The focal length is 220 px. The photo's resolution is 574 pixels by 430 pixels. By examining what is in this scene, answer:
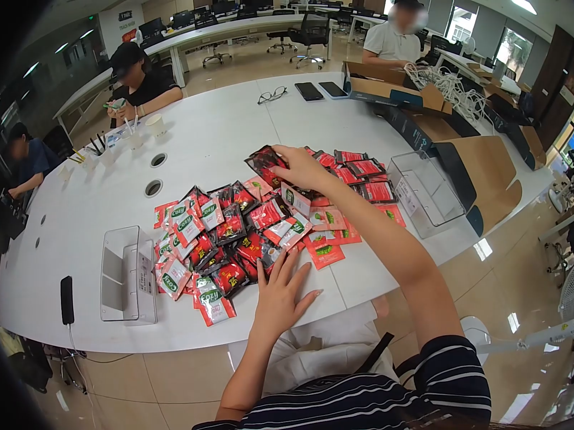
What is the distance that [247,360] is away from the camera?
0.32 metres

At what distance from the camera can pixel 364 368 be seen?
17.13 inches

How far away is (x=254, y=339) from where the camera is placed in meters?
0.33

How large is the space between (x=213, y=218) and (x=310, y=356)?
41.0 centimetres

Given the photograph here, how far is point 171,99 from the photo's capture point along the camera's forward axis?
83.6cm

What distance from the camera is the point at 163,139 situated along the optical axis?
0.67m

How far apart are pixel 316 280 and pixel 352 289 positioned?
7.3 cm

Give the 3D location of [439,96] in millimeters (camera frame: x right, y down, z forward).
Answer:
(535, -433, 563)

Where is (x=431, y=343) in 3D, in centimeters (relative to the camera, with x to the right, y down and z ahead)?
(17.4, 16.4, 19.5)

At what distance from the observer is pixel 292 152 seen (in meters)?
0.38

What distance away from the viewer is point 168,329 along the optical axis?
349 mm

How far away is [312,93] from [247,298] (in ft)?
2.49

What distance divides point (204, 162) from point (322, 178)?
0.39m

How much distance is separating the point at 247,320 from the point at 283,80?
93.8cm

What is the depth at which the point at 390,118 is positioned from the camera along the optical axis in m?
0.65

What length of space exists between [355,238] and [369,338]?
0.32 meters

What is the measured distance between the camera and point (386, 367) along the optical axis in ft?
1.36

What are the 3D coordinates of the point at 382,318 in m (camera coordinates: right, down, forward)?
(0.266, 0.302, 0.541)
